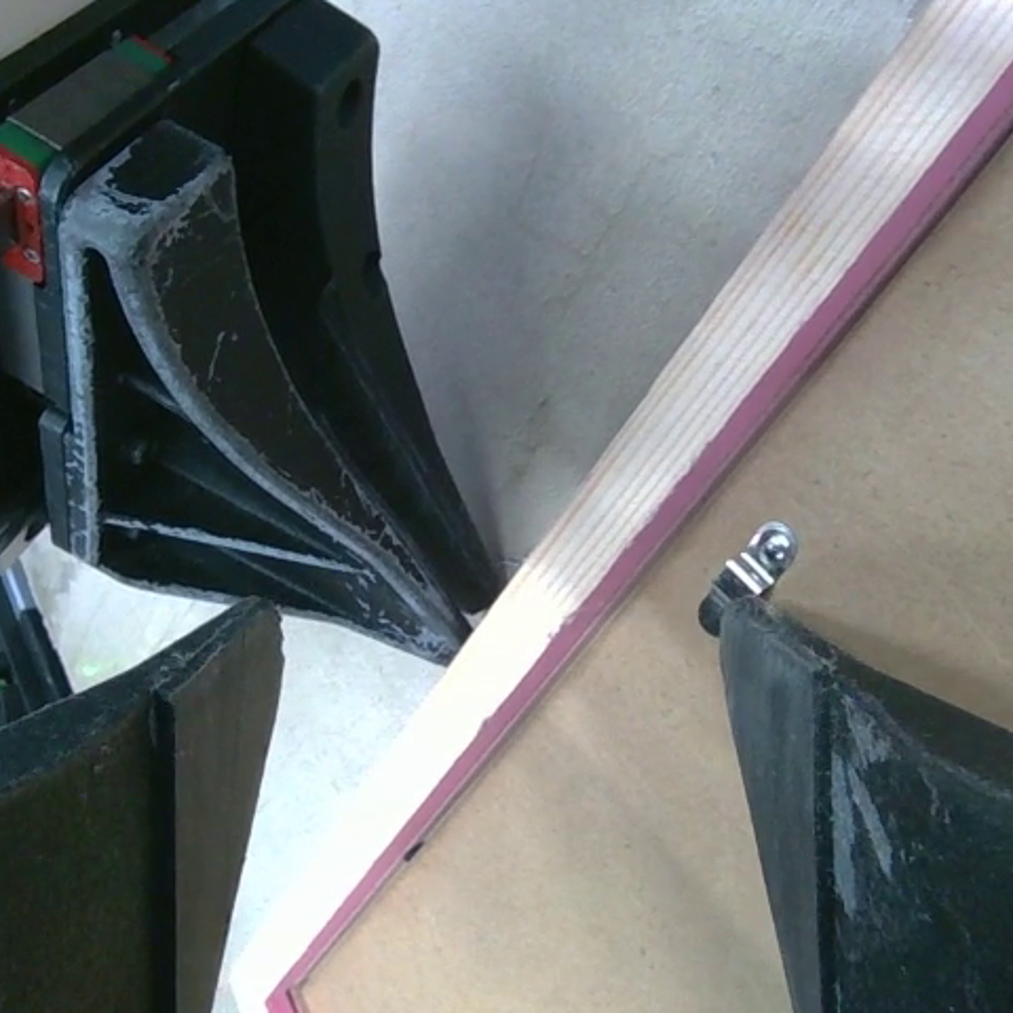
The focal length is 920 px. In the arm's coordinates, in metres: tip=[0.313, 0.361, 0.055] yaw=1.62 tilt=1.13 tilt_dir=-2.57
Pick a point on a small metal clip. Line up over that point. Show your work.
Small metal clip: pixel (752, 570)
Spot straight below the gripper: (609, 605)
Gap right in the picture ~ 0.024 m
Gap up in the picture ~ 0.007 m
Picture right, in the arm's axes = (cos(yaw), sin(yaw)) = (cos(1.62), sin(1.62)) = (-0.049, 0.999)
Picture up, in the arm's axes = (-sin(yaw), cos(yaw)) = (-0.999, -0.049)
Move = gap right * picture right + gap up * picture up = 0.024 * (-0.049, 0.999) + 0.007 * (-0.999, -0.049) = (-0.008, 0.024) m
Target = tip + move = (0.313, 0.361) + (-0.008, 0.024) = (0.305, 0.385) m
Length of the move = sqrt((-0.008)**2 + 0.024**2) = 0.025 m
Lined up before the move (within 0.02 m)? 0.025 >= 0.02, so no
